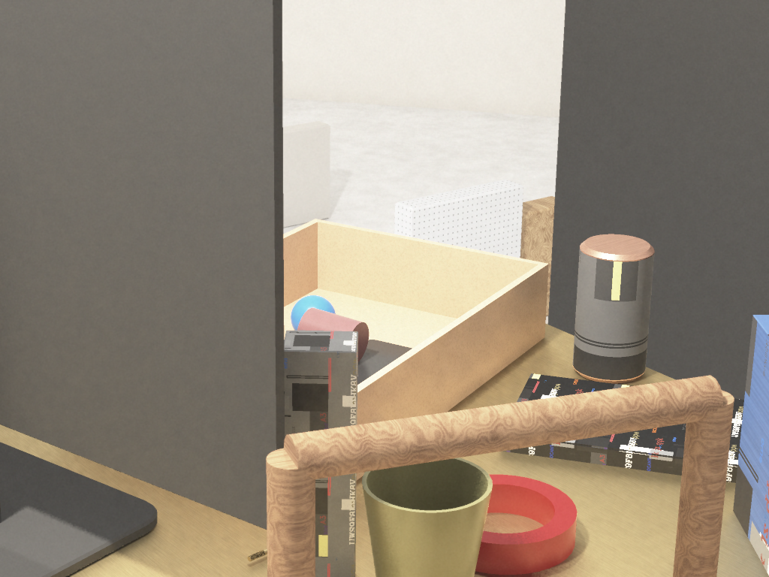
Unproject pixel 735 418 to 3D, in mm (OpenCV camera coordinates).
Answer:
(293, 109, 1341)

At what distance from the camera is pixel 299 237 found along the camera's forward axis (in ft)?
5.271

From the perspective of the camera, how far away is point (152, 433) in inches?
40.89

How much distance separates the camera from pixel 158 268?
99.4cm

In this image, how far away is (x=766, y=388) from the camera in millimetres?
1132

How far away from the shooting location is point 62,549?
1128 mm

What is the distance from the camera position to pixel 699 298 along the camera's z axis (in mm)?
1900

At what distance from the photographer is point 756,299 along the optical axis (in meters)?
1.831

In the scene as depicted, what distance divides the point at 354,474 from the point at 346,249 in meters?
0.589

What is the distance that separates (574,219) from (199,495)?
1.101 m

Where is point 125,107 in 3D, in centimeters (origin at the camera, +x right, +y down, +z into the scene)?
(-15.7, -10.9, 97.3)

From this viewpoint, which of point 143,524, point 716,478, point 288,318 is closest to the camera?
point 716,478

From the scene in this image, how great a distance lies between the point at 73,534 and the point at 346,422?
9.41 inches

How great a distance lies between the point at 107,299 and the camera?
103.0 cm

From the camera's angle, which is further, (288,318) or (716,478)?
(288,318)

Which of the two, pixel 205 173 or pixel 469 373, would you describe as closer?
pixel 205 173

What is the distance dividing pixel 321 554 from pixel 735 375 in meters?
0.921
